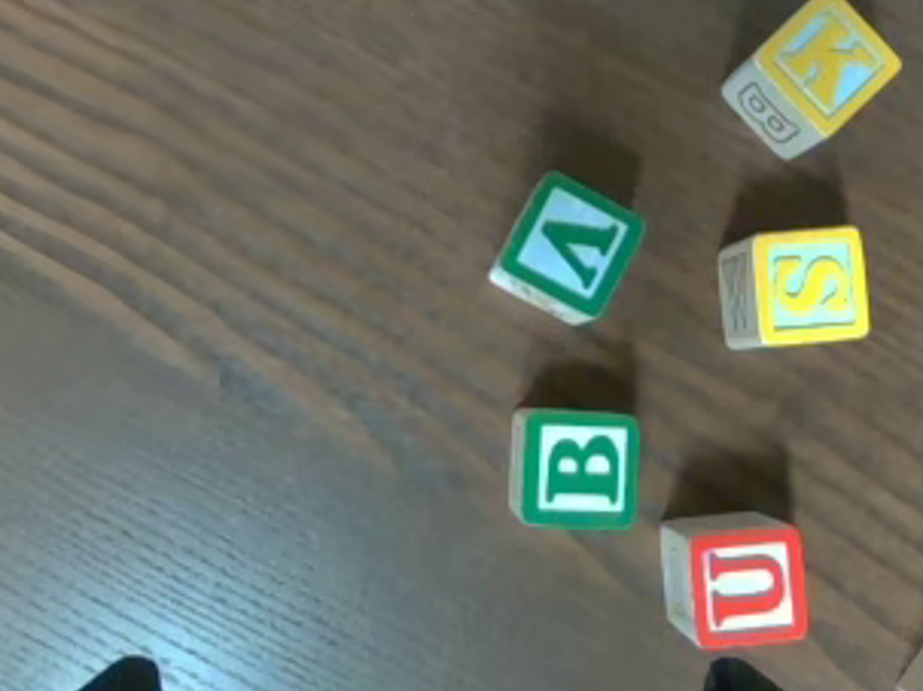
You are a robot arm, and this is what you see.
Operator: If this photo were flipped top to bottom, which half would the yellow block near (830, 62) appear in, right or left?
Robot: right
Operator: Is the claim 'the yellow block near (830, 62) is not on the right side of the photo' correct?
Robot: no
